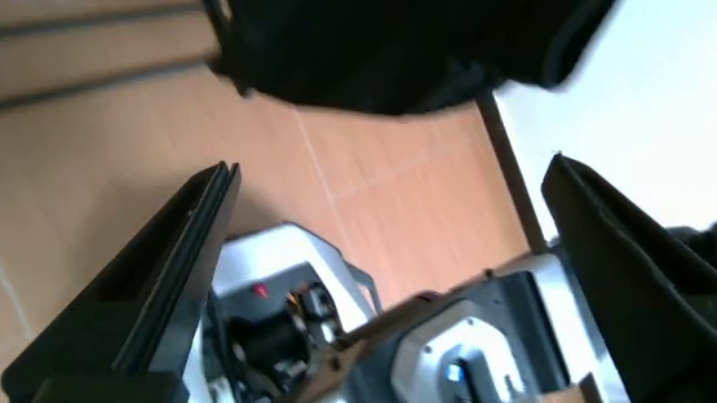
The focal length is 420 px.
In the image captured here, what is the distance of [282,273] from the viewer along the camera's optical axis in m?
0.999

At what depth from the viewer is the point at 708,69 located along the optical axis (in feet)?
3.788

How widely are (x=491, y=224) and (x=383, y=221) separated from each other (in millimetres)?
541

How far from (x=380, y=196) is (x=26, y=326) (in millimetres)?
1023

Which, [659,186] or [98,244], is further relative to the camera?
[659,186]

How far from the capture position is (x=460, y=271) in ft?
5.332

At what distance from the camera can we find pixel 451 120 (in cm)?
171.3

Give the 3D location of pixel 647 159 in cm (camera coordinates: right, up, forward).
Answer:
(94.6, 13.8, 136.4)

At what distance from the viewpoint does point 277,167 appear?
1303 millimetres

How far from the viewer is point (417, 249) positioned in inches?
60.49

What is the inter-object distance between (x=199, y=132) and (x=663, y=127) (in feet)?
4.595

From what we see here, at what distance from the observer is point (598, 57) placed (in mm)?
1373

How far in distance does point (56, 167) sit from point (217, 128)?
0.406 meters

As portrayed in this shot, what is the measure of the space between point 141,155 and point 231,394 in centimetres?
64.6

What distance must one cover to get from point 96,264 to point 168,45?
0.619 meters

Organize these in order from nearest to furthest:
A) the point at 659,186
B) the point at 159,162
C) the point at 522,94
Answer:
the point at 159,162
the point at 659,186
the point at 522,94

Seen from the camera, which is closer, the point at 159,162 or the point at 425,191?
the point at 159,162

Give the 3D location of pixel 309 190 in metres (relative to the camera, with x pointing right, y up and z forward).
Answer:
(-0.155, 0.037, 1.347)

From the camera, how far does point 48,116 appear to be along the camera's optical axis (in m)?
1.016

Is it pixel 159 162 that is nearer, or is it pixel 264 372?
pixel 264 372

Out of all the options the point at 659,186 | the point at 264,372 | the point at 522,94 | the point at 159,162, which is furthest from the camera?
the point at 522,94

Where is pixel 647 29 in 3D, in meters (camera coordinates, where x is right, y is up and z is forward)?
(0.860, 0.513, 1.228)

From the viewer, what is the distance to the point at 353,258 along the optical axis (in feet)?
4.573
